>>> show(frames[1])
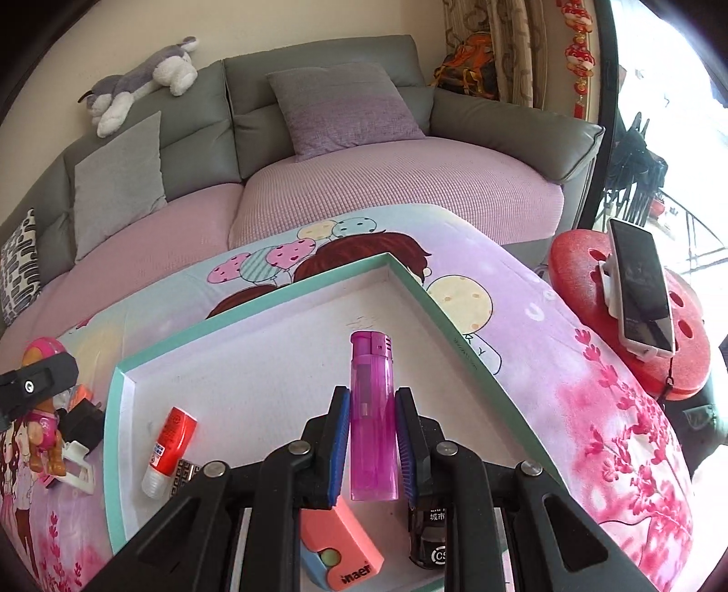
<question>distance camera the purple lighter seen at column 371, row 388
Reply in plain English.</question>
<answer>Roughly 12.0 cm.</answer>
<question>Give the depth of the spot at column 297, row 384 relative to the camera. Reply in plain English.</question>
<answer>Close to 19.7 cm.</answer>
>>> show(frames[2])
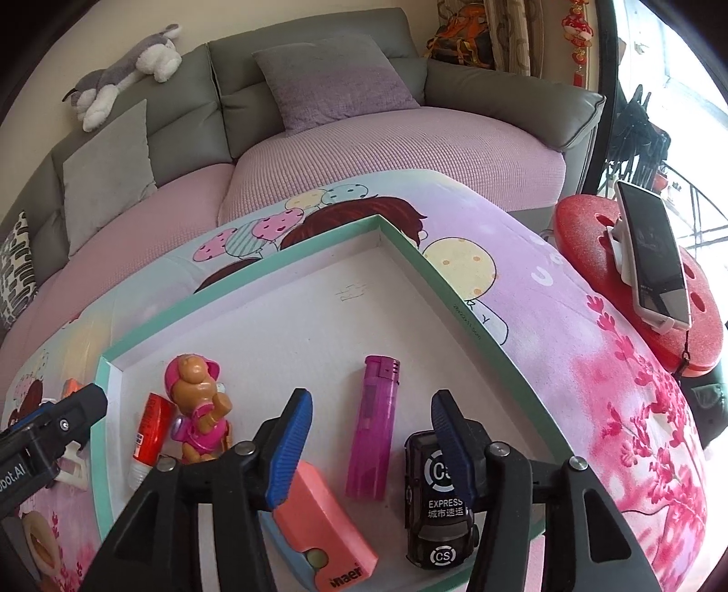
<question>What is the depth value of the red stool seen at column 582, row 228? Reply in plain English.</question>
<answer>Its depth is about 24.3 cm.</answer>
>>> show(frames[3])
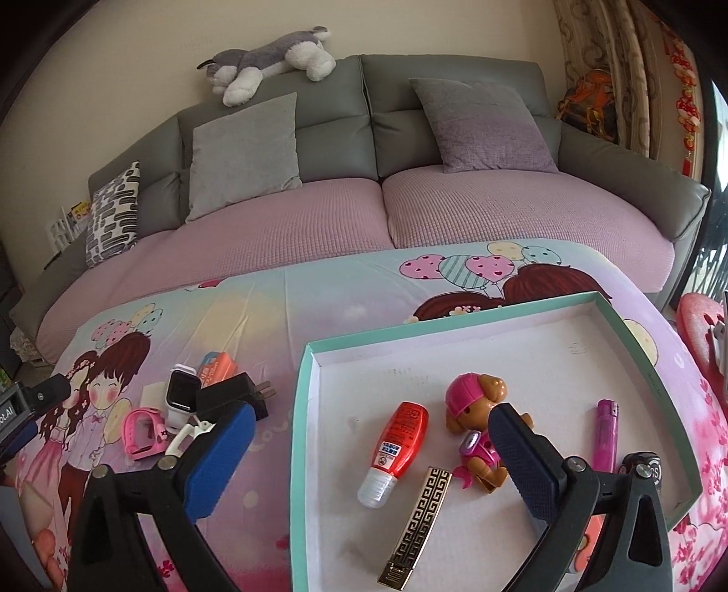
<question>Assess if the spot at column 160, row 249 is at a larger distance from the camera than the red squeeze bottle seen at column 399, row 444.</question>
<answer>Yep.</answer>
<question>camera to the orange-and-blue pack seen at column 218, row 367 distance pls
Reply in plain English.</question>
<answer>Roughly 24.3 cm from the viewpoint.</answer>
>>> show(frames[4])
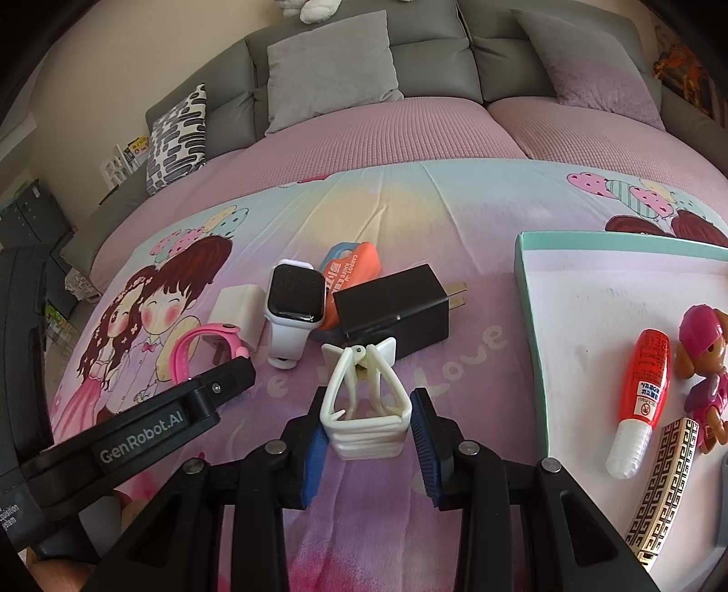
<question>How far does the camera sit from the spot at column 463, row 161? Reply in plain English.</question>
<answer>The spot at column 463, row 161 sits about 26.5 cm away.</answer>
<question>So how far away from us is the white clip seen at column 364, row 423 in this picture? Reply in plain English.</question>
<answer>9.6 cm from the camera.</answer>
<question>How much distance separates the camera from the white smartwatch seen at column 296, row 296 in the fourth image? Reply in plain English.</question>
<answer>The depth is 14.2 cm.</answer>
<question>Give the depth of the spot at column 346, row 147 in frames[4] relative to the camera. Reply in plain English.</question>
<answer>Close to 39.2 cm.</answer>
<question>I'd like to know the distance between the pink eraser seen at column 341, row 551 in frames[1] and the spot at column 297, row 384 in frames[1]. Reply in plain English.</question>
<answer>They're about 12.1 cm apart.</answer>
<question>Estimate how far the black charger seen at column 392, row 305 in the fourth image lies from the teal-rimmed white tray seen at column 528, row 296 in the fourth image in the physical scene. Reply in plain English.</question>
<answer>They're about 6.4 cm apart.</answer>
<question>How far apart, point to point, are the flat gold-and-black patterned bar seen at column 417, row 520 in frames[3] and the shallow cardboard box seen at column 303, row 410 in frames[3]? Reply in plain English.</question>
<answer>Just about 11.0 cm.</answer>
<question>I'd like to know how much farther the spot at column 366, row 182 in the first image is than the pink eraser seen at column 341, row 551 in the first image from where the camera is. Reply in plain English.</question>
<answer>Close to 36.9 cm.</answer>
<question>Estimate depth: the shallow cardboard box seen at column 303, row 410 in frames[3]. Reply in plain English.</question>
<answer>The depth is 19.3 cm.</answer>
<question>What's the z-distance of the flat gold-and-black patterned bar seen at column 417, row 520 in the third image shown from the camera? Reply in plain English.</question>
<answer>That's 12.8 cm.</answer>
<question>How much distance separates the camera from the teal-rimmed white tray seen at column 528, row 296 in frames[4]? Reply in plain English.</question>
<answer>Its depth is about 11.3 cm.</answer>
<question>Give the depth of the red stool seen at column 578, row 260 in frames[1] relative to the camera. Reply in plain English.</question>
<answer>About 28.1 cm.</answer>
